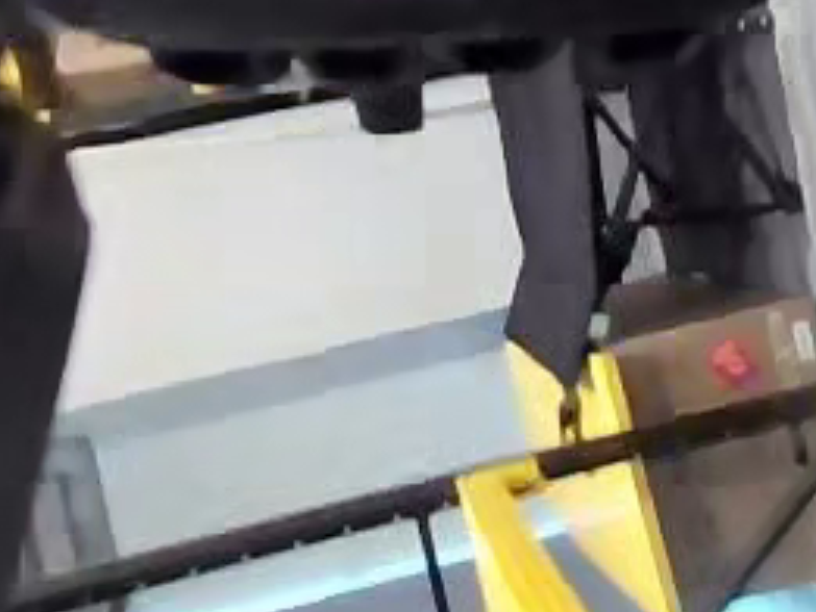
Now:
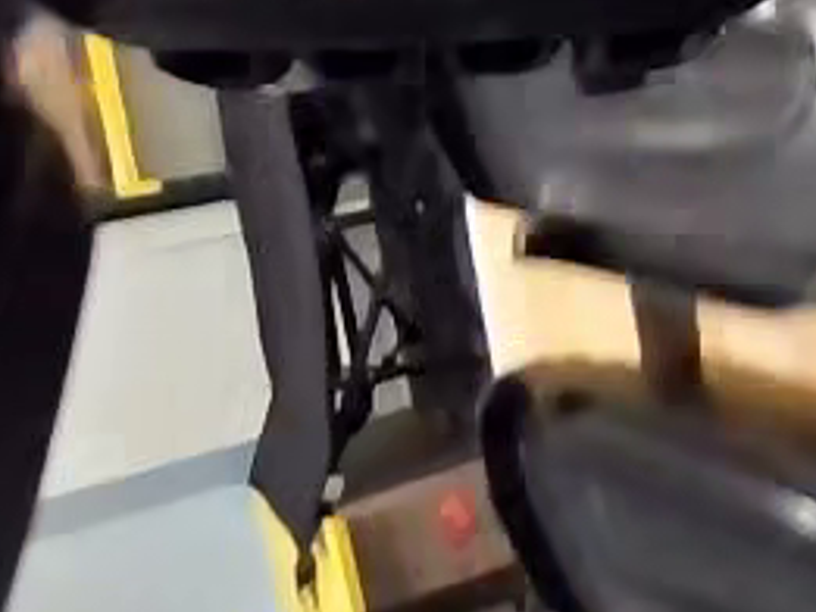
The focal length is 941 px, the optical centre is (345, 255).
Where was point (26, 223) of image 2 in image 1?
on the gripper
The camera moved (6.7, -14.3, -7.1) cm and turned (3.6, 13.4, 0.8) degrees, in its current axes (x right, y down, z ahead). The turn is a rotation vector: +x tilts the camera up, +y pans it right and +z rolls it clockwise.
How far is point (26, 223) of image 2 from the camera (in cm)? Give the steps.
Match in image 1: it moves with the camera, so can't triangulate
Estimated depth ≈ 5.7 cm
